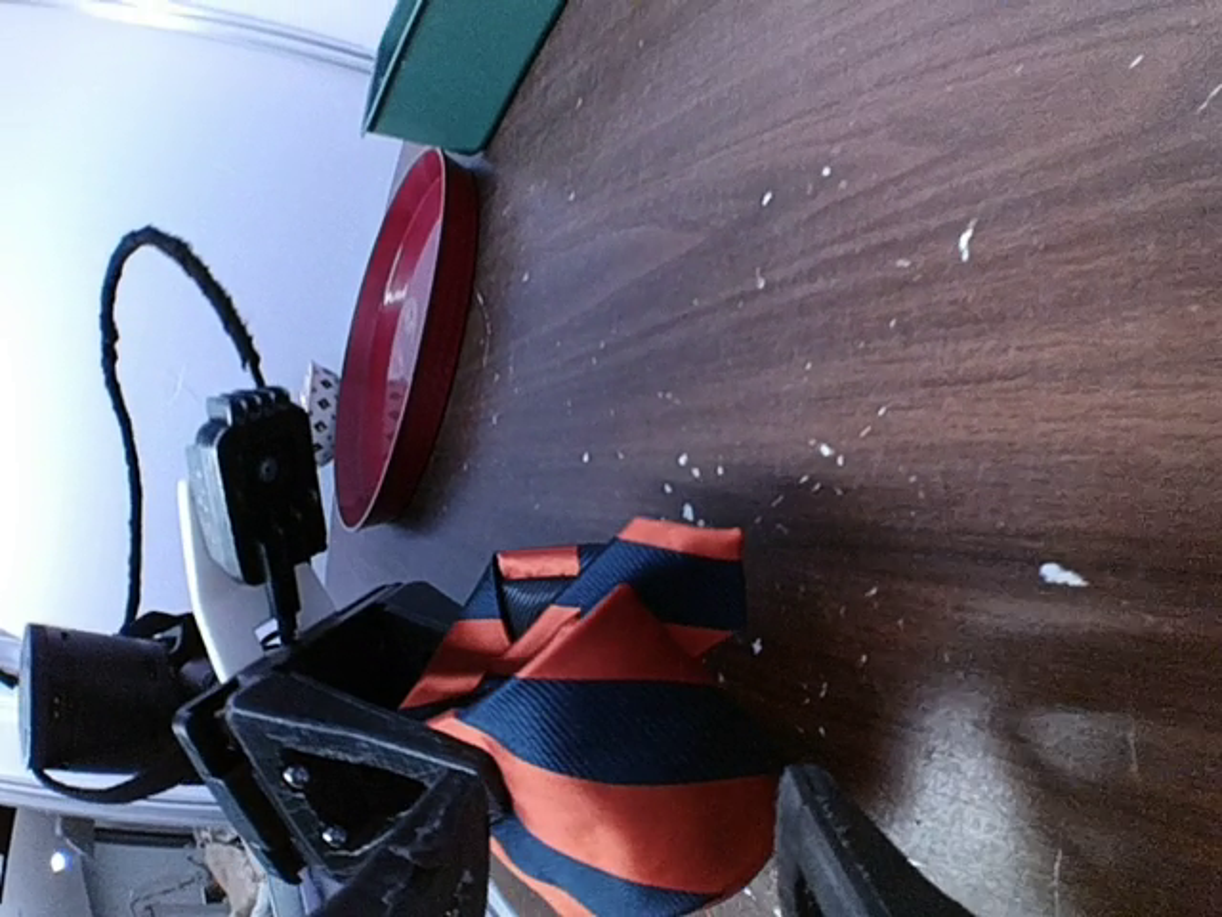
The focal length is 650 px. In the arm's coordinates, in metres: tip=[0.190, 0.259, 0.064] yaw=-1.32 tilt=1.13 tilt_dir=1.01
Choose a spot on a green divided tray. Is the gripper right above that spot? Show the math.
Green divided tray: pixel (455, 58)
Where the gripper would land: (851, 751)
Error right in the picture ≈ -0.169 m
Error up in the picture ≈ 0.354 m
Picture right, in the arm's axes = (cos(yaw), sin(yaw)) = (cos(-1.32), sin(-1.32)) = (0.248, -0.969)
Picture up, in the arm's axes = (-sin(yaw), cos(yaw)) = (0.969, 0.248)
Move = error right × picture right + error up × picture up = -0.169 × (0.248, -0.969) + 0.354 × (0.969, 0.248) = (0.301, 0.252) m
Goal = tip + move = (0.190, 0.259) + (0.301, 0.252) = (0.491, 0.511) m
Length of the move = √(0.301² + 0.252²) = 0.393 m
Lined up (within 0.02 m)? 0.393 ≥ 0.02, so no
